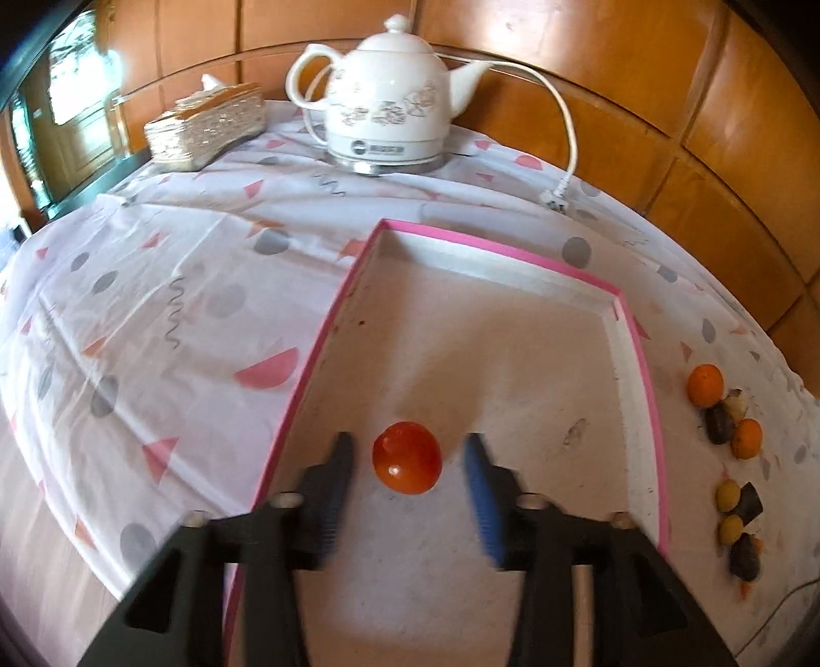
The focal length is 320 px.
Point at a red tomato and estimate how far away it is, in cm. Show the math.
Location: (405, 452)
Endpoints: (372, 457), (441, 457)
Span in pixels = 441 - 372 = 69 px
True span ~ 2.7 cm
Distance = focal length * true span / span in pixels = 320 * 2.7 / 69 = 12.5 cm
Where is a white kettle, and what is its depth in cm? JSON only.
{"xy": [391, 100], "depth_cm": 23.7}
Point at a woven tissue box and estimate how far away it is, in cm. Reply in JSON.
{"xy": [206, 123], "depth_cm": 27.6}
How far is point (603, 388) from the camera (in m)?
0.18
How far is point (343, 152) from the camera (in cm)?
29.7
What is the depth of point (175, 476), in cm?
11.9
